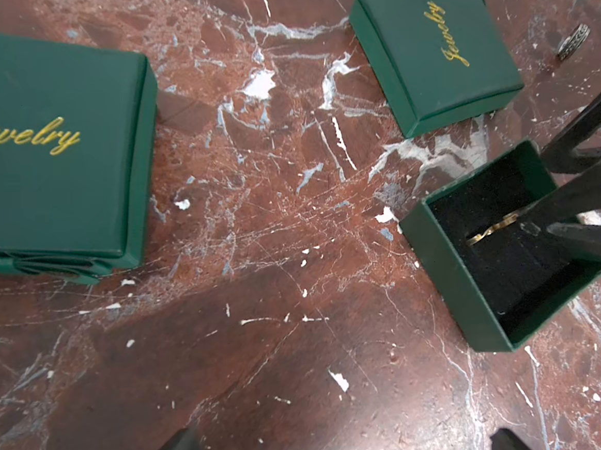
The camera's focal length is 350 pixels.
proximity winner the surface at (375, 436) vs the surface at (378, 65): the surface at (375, 436)
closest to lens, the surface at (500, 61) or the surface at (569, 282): the surface at (569, 282)
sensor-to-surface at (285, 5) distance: 0.23 meters
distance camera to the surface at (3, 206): 0.14 meters
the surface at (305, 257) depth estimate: 0.18 meters
